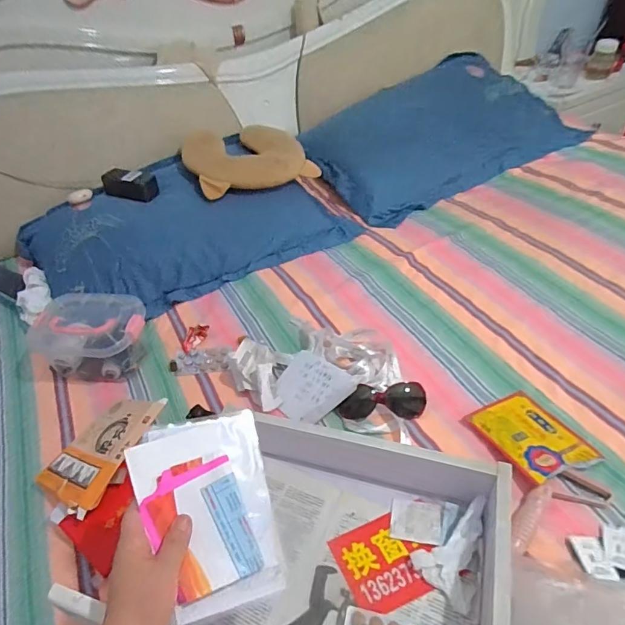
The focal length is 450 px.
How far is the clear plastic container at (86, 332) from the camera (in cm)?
85.1
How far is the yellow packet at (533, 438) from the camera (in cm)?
64.8
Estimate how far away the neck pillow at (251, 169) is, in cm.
112.2
